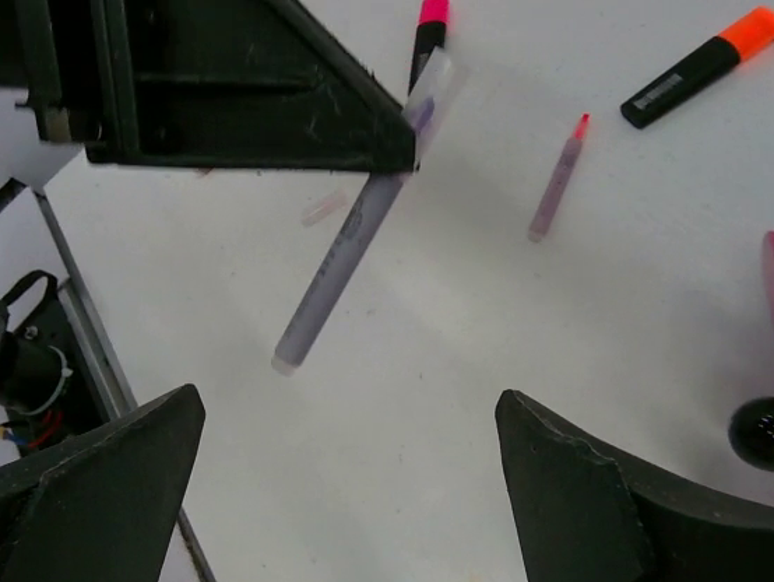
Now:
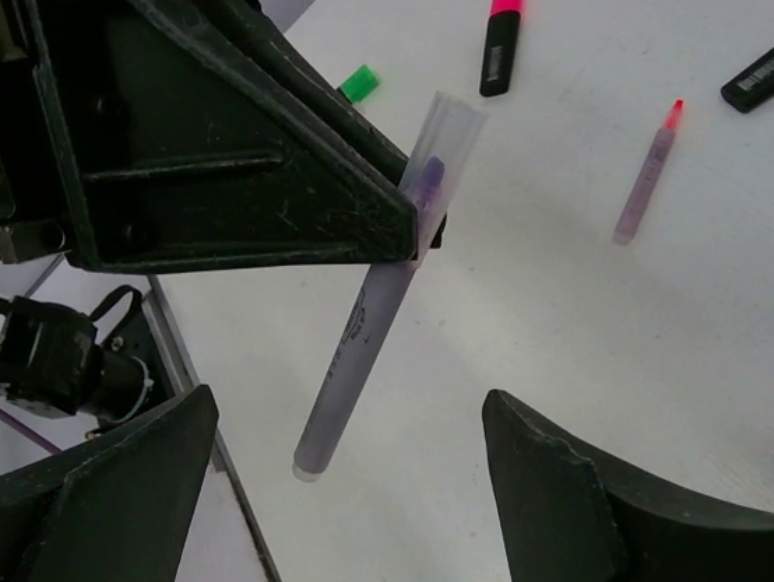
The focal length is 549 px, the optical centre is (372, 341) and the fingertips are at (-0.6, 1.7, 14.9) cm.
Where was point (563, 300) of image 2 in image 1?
[484, 291]
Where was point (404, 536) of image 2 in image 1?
[335, 516]
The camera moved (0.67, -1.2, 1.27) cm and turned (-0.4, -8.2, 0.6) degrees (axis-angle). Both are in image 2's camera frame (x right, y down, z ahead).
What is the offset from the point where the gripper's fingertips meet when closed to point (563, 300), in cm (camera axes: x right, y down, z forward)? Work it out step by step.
Match in image 1: (484, 291)
Lens distortion: small
Corrected for the turn = (484, 291) rotated by (0.4, 8.2, -0.6) degrees = (568, 283)
Disparity in y = 283 - 300 = -17 px
Pixels from centre = 283 - 341 = -58 px
Depth = (focal length × move down - pixels from centre × move ahead) / disparity = (549 × (-1.2) - (-58) × 1.27) / (-17) = (-658.8 - (-73.66)) / (-17) = -585.14 / (-17) = 34.4 cm
Right of the camera = (x - centre x) × depth / focal length = (563 - 372) × 34.4 / 549 = 12.0 cm
Down from the camera = (y - centre y) × depth / focal length = (300 - 341) × 34.4 / 549 = -2.6 cm
From the fingertips = (right, down, depth) - fingertips = (12.0, -2.6, 34.4) - (-0.6, 1.7, 14.9) = (12.6, -4.3, 19.5) cm
Would closing now pinch that exact spot? no
